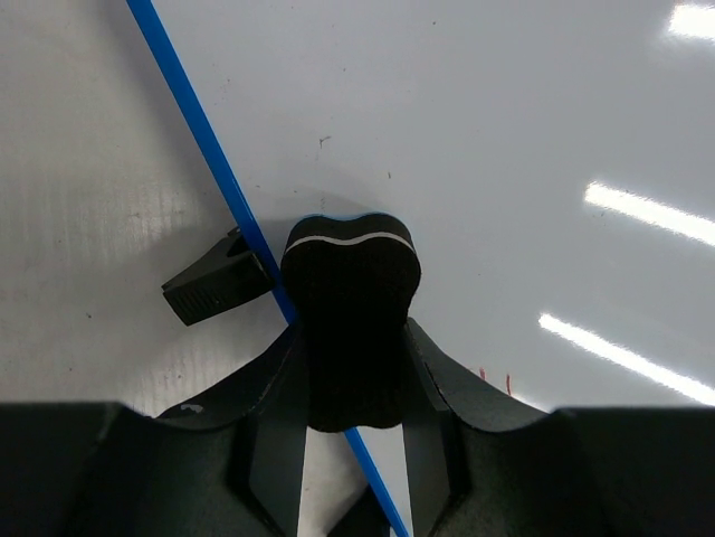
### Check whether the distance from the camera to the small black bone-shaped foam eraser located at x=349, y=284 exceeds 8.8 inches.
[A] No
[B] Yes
A

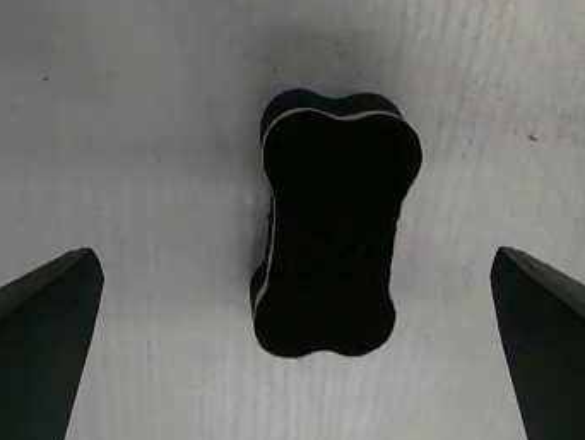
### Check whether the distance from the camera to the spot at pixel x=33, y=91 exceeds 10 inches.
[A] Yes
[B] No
B

